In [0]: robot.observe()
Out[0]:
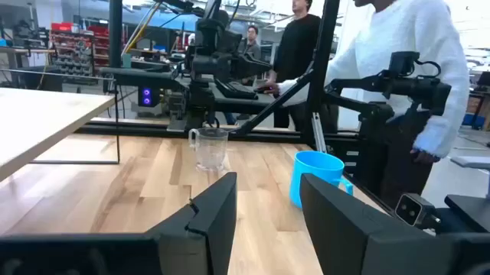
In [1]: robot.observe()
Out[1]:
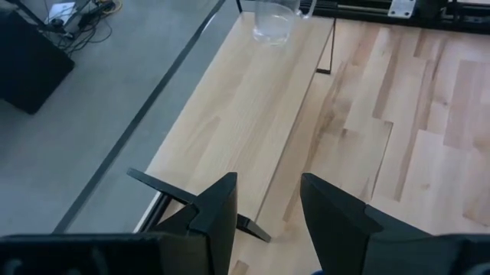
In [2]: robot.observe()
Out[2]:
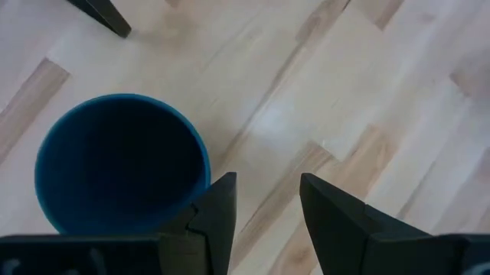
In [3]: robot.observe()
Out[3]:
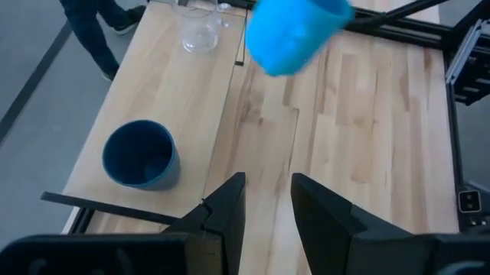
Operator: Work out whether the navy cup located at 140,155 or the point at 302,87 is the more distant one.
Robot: The point at 302,87, it's more distant.
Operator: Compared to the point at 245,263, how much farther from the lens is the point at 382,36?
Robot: The point at 382,36 is farther by 0.223 meters.
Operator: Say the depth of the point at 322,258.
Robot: Depth: 0.074 meters.
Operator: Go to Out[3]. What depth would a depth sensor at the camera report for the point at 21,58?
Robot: It's roughly 1.585 meters from the lens.
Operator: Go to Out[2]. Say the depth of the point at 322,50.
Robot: 0.233 meters.
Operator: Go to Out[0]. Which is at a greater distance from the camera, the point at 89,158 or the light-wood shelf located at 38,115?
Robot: The point at 89,158, by depth.
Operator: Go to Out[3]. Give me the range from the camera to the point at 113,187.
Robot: 0.354 meters or so.
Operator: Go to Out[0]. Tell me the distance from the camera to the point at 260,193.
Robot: The camera is 0.555 meters from the point at 260,193.
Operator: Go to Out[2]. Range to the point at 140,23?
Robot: The point at 140,23 sits about 0.205 meters away.
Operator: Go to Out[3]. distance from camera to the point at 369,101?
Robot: The depth is 0.607 meters.
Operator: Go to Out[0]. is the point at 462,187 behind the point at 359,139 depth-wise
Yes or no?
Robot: Yes
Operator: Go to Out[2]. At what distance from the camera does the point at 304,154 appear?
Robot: It's about 0.236 meters away.
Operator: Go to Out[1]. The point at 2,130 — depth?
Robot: The depth is 2.083 meters.
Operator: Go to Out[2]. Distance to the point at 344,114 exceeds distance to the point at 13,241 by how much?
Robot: That's about 0.206 meters.
